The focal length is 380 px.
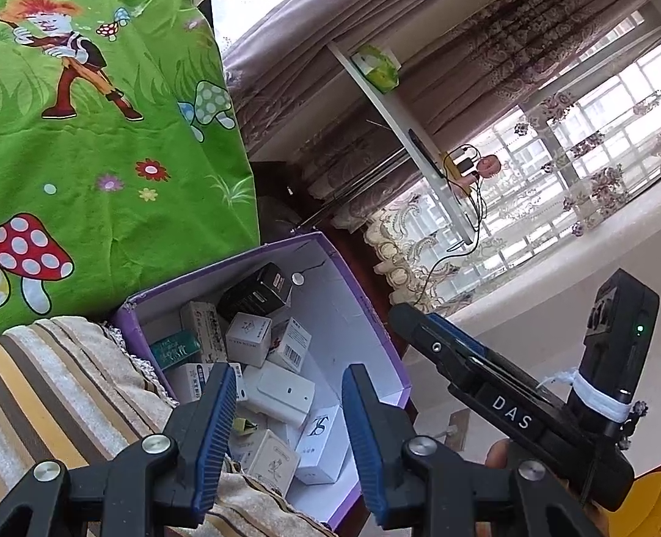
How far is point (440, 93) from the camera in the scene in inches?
55.46

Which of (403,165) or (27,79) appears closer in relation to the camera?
(27,79)

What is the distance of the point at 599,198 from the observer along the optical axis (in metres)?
1.26

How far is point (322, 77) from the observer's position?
3.722 ft

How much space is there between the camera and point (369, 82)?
0.97 m

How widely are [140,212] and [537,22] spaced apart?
5.275ft

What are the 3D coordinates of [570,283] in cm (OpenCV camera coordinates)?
(89.2, 4.9, 118.7)

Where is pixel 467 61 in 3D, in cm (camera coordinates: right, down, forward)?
(58.5, -84.0, 130.8)

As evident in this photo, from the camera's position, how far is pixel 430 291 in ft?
5.70

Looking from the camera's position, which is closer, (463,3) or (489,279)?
(463,3)

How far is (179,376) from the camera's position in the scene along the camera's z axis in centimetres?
31.6

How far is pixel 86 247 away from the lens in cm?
22.2

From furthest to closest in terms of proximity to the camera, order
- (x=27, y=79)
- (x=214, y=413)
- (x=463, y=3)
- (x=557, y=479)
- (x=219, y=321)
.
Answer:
1. (x=463, y=3)
2. (x=219, y=321)
3. (x=27, y=79)
4. (x=214, y=413)
5. (x=557, y=479)

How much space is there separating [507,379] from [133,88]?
0.43m

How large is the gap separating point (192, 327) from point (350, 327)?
0.711 ft

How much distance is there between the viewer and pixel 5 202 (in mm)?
179

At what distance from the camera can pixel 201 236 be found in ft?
1.04

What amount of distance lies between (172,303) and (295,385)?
0.552 ft

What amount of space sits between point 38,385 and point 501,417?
0.20m

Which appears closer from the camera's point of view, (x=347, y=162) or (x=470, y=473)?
(x=470, y=473)

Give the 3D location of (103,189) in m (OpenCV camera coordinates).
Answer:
(-0.178, -0.064, 0.255)

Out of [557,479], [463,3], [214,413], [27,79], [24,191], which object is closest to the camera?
[557,479]

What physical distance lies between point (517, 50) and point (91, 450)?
5.467 ft
